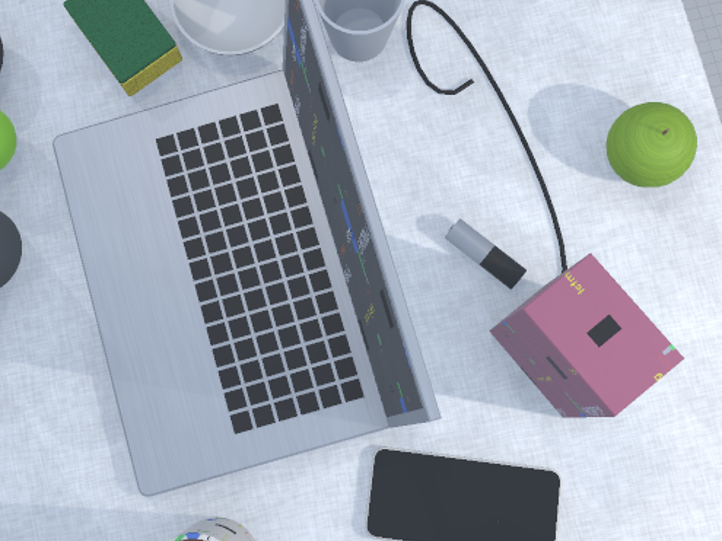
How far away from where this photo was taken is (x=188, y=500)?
0.79 m

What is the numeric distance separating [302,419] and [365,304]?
0.415 feet

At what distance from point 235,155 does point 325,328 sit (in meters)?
0.17

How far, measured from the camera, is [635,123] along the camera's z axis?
780 millimetres

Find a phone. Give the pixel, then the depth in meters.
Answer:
[464, 503], 0.780 meters

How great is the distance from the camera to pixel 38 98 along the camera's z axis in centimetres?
83.9

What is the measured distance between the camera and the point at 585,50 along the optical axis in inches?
33.48

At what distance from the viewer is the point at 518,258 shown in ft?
2.69

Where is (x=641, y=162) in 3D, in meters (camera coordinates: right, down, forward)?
(0.221, -0.086, 0.778)

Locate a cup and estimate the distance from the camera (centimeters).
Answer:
(359, 0), 83.9 centimeters

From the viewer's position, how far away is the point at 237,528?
748 mm

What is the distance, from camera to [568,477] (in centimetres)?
79.3

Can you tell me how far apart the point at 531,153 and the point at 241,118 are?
0.824ft

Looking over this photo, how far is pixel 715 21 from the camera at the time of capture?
1565 mm

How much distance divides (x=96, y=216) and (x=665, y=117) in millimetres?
475

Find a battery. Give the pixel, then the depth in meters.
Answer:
(484, 254), 0.800 meters

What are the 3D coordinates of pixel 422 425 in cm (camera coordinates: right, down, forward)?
(5.0, 12.8, 79.8)
